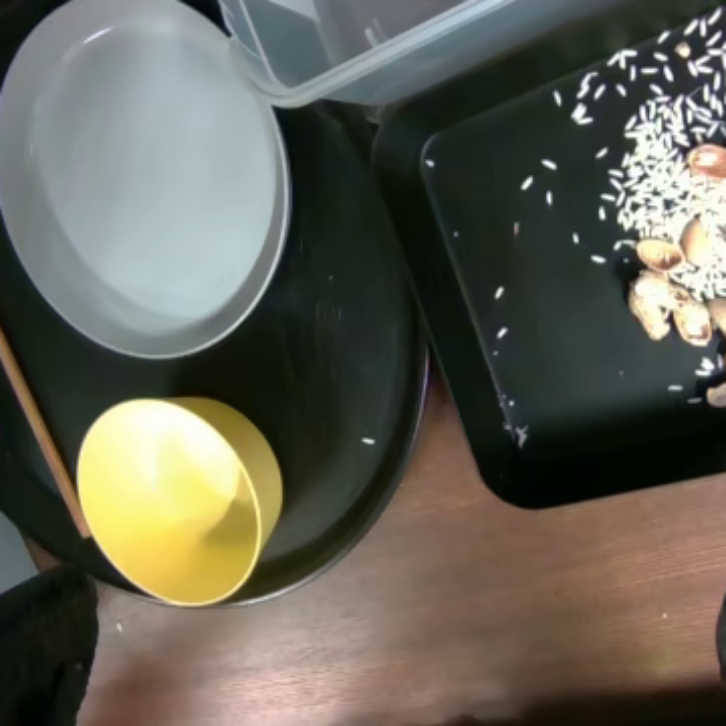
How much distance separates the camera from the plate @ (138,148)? roughly 358 mm
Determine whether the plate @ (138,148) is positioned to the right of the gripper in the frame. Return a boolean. false
